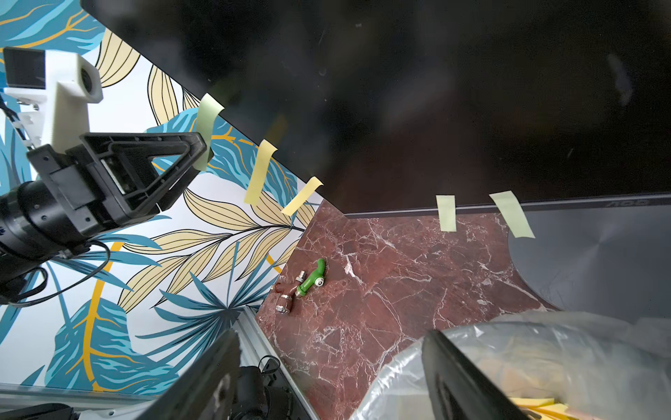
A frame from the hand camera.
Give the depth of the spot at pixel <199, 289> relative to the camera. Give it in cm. Maybe 64.6 cm.
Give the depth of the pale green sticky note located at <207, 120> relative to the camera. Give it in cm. Maybe 24.4 cm.
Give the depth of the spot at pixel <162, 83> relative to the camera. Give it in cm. Maybe 50.9 cm.
